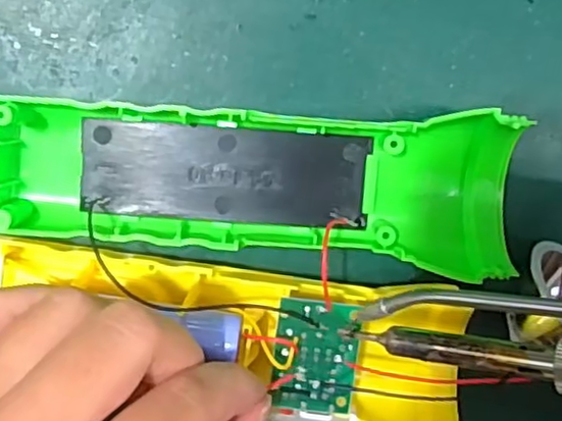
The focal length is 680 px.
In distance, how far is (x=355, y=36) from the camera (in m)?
0.225

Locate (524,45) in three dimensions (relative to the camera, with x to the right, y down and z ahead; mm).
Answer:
(82, -56, 228)

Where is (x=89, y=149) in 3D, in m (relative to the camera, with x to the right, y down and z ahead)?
(-0.062, -0.020, 0.221)

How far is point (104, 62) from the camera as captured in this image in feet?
0.727

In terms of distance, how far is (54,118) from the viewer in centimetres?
22.0

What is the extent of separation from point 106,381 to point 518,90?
162mm

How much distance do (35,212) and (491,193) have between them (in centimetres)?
15.1

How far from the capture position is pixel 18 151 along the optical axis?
222 millimetres

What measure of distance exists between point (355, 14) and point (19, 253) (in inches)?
5.36

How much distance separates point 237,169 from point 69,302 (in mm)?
74

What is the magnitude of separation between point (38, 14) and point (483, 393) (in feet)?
0.655

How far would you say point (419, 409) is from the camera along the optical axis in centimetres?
23.0

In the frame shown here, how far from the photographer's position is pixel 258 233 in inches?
8.75

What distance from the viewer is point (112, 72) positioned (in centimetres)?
22.2

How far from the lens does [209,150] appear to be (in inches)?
8.67

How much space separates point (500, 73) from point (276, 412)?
13.3cm

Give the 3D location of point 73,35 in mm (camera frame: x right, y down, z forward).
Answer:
(-67, -57, 219)

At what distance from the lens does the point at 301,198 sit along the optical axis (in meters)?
0.226
